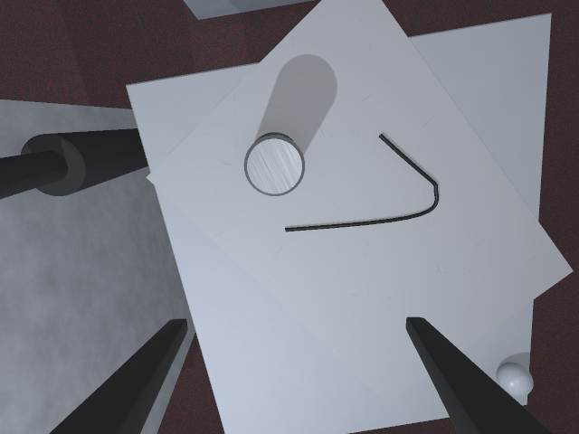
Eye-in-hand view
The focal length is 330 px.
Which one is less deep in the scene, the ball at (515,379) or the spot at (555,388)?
the ball at (515,379)
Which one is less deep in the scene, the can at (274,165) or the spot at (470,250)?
the can at (274,165)
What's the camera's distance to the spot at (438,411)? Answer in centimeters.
approximately 65.4 cm
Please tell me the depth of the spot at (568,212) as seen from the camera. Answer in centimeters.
approximately 142.3 cm
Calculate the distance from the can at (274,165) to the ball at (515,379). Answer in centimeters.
approximately 57.6 cm
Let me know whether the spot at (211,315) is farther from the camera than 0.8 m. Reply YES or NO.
NO
